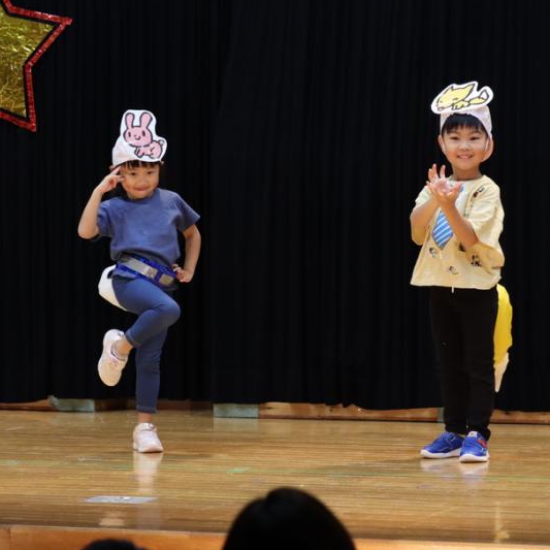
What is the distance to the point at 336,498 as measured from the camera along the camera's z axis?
6071 mm

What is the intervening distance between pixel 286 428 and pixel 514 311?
1101 mm

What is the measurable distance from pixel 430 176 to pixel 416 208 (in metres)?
0.47

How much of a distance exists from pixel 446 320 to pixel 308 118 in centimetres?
294

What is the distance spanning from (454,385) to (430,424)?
2365mm

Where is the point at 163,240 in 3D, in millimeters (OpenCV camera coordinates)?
(-395, -121, 8385)

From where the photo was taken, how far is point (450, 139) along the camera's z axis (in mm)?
7602

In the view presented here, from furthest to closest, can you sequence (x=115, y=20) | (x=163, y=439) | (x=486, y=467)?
(x=115, y=20)
(x=163, y=439)
(x=486, y=467)

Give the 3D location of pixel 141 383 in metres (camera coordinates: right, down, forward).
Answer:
(-0.47, 0.38, 8.32)

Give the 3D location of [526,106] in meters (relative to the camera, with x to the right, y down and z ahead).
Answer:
(1.06, -0.71, 9.95)

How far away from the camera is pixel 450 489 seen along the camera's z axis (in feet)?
21.1

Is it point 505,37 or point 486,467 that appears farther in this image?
point 505,37

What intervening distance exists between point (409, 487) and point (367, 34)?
415 centimetres

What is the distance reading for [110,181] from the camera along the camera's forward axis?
27.0ft

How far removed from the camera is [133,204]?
8.46 m

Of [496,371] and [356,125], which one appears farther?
[356,125]

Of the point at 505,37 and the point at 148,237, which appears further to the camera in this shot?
the point at 505,37

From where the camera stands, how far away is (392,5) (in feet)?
33.6

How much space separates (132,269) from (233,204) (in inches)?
89.2

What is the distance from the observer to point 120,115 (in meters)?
11.1

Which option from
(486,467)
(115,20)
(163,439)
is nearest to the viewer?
(486,467)

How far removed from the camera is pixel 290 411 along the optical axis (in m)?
10.6

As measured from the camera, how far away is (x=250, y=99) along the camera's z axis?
1053cm
